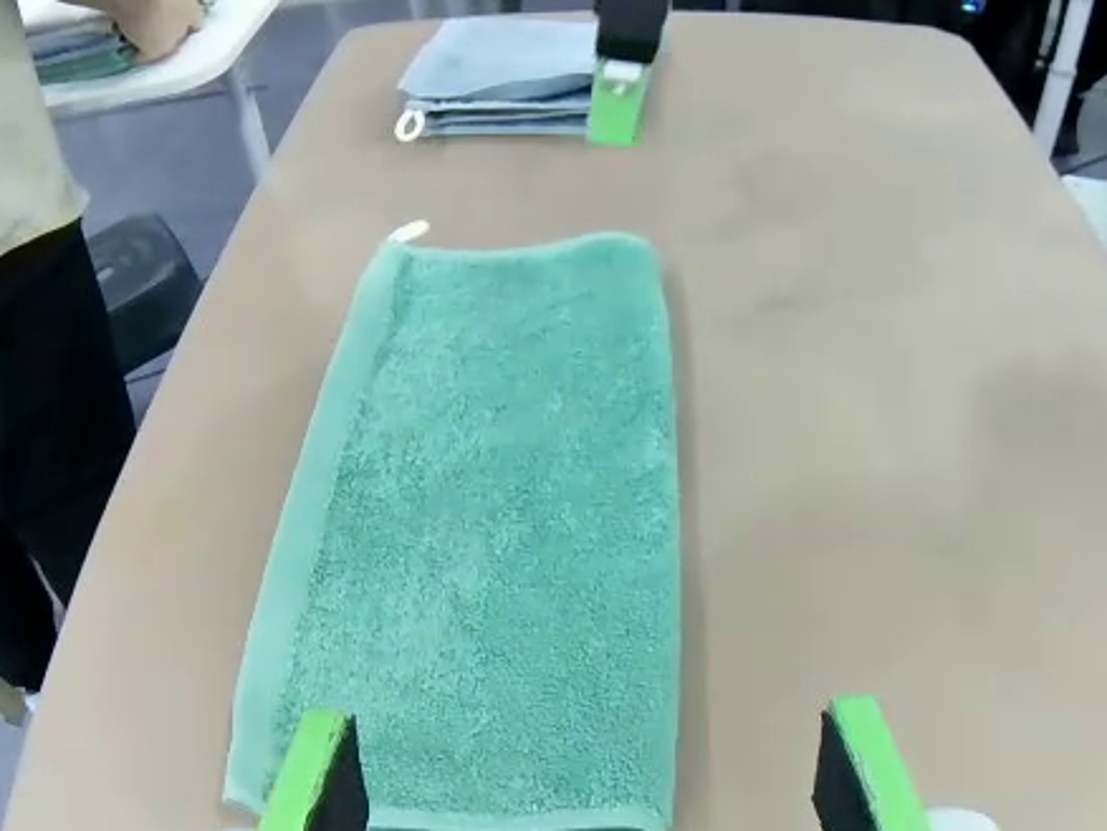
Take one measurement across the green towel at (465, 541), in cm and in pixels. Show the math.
True size ≈ 18.4 cm
Edge pixels: (276, 538), (678, 546)
Size in pixels = √((678 - 276)² + (546 - 538)²) = 402 px
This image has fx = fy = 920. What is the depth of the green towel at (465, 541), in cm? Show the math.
Distance from the camera = focal length × true size / size in pixels = 920 × 18.4 / 402 = 42.1 cm
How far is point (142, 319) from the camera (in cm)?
131.4
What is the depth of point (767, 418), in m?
0.46
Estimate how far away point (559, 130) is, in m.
0.64
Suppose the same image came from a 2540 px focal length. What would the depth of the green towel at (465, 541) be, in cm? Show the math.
Distance from the camera = focal length × true size / size in pixels = 2540 × 18.4 / 402 = 116.3 cm
